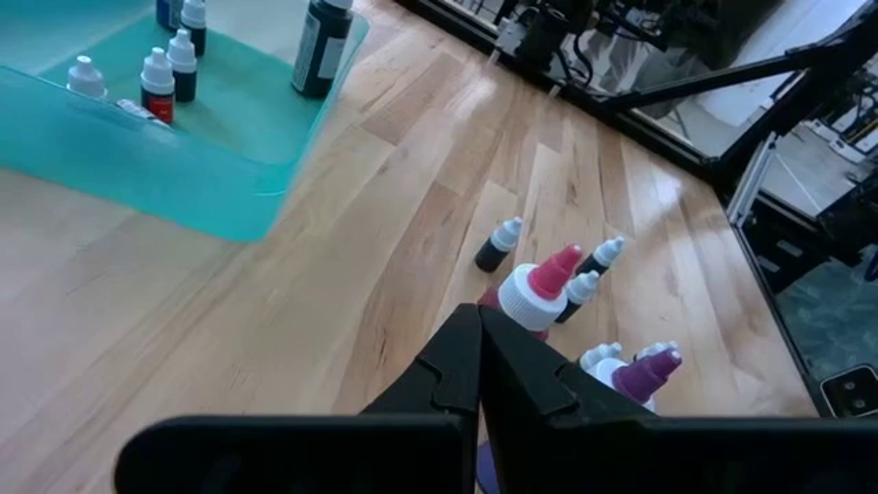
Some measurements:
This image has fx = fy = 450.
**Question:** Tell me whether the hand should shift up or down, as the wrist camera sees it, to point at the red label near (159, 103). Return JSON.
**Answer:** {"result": "up"}

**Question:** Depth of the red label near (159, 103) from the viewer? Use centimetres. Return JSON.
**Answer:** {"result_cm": 28.6}

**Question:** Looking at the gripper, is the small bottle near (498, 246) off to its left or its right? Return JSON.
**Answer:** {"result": "right"}

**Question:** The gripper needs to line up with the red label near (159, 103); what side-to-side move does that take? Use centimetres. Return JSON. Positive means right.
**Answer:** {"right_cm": -19.4}

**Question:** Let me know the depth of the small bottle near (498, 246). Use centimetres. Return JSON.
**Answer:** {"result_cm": 31.9}

